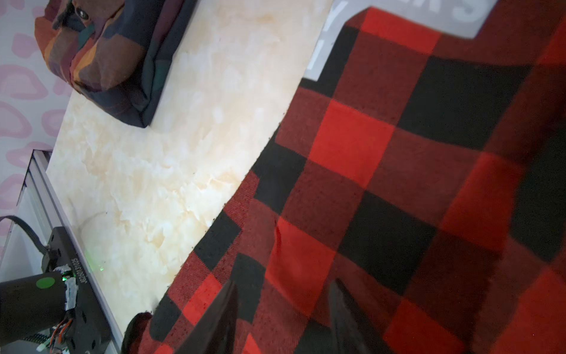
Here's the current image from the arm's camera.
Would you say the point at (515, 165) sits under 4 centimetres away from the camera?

no

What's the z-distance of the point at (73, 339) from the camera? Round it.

around 25 centimetres

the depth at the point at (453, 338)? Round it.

around 9 centimetres

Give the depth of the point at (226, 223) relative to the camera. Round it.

around 15 centimetres

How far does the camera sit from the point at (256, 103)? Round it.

around 17 centimetres

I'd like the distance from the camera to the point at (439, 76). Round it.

around 10 centimetres

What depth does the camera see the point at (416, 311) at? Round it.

around 10 centimetres

